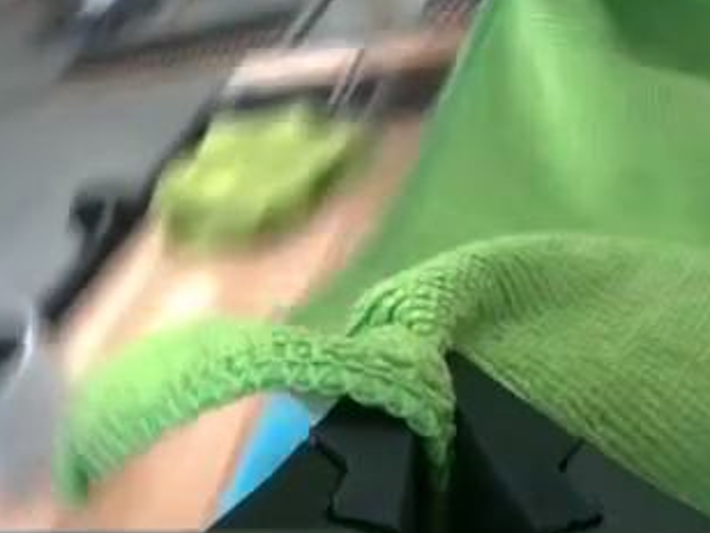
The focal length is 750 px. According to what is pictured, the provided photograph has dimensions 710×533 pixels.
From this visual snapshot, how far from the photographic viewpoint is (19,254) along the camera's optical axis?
2.642 meters

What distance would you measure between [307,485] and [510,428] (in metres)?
0.024

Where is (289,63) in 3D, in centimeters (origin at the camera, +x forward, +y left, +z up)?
(86.4, 7.7, 23.6)

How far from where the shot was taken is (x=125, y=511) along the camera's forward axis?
442 mm

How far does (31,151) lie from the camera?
3.294 metres

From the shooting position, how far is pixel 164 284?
2.013 feet

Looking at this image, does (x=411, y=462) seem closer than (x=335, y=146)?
Yes

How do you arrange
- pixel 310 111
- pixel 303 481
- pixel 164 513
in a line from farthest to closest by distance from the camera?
pixel 310 111 > pixel 164 513 > pixel 303 481

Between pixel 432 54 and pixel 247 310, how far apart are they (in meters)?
0.366

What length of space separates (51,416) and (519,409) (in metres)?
0.469

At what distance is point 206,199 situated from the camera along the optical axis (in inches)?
24.57

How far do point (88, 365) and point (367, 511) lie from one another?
1.786ft

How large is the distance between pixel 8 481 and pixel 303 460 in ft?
1.571

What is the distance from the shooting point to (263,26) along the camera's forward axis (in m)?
3.493

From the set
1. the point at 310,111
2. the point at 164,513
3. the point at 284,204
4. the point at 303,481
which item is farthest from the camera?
the point at 310,111

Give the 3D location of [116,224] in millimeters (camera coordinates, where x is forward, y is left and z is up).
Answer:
(691, 222, 39)

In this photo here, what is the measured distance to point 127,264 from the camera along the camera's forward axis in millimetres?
657

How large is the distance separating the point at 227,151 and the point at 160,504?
33.9cm

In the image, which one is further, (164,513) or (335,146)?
(335,146)

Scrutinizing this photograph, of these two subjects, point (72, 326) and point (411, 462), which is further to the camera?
point (72, 326)

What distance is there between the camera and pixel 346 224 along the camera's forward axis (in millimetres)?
597

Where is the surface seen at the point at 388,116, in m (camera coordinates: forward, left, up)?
(0.701, -0.031, 0.141)

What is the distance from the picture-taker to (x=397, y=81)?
0.746 m
